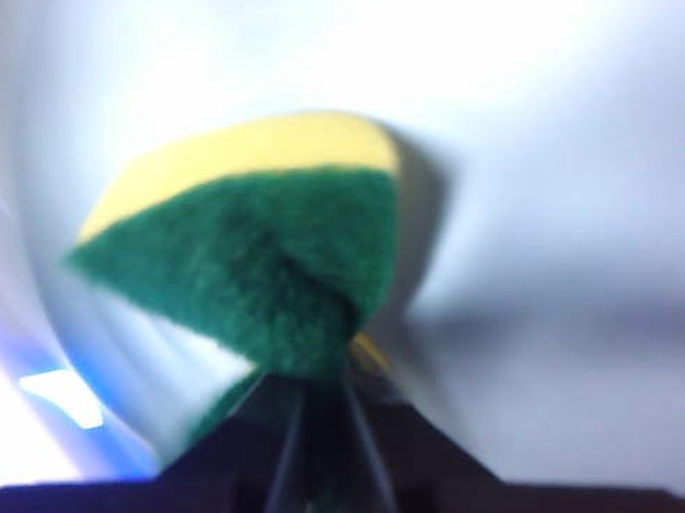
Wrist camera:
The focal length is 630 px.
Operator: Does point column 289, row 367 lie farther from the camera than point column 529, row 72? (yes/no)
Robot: No.
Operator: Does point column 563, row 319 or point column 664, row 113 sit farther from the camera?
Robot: Point column 563, row 319.
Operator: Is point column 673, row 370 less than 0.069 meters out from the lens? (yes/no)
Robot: No.
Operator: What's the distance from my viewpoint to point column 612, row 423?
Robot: 0.166 meters.
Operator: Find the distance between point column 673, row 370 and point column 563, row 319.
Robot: 0.028 meters.
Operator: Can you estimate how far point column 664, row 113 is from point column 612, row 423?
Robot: 0.078 meters.
